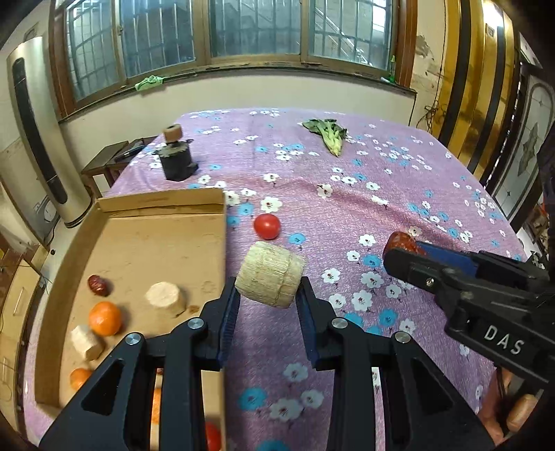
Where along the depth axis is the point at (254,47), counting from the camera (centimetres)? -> 101.8 cm.
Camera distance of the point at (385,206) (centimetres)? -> 26.3 cm.
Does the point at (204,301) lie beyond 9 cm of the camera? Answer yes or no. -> Yes.
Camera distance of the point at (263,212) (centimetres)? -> 28.6 cm.
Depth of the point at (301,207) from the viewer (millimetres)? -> 283 mm.
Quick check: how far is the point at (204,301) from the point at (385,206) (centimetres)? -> 25.6 cm.
